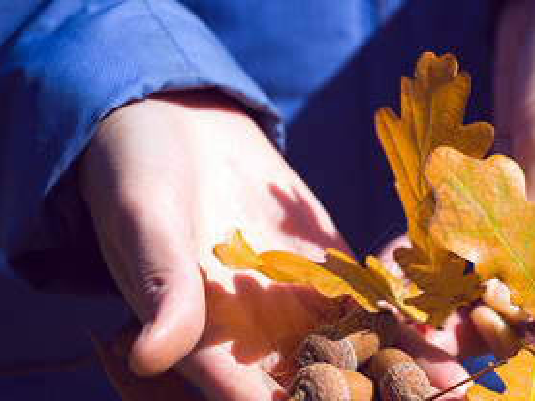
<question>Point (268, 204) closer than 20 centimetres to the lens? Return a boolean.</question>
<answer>False</answer>
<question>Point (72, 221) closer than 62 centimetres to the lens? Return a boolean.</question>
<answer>True</answer>
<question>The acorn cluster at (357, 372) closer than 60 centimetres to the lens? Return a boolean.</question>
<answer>True</answer>
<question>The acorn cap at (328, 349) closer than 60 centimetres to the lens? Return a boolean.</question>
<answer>True</answer>
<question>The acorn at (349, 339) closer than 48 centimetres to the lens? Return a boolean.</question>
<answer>True</answer>
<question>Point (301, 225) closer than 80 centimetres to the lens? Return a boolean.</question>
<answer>True</answer>
